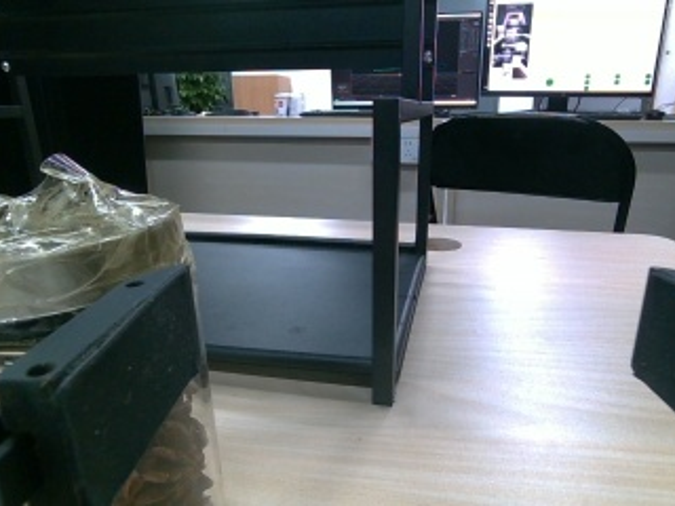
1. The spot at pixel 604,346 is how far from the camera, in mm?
Approximately 267 mm.
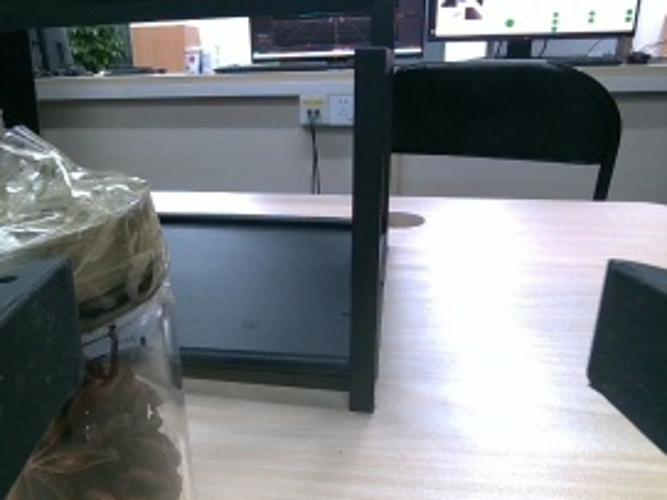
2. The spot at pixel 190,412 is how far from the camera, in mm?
Approximately 216 mm.
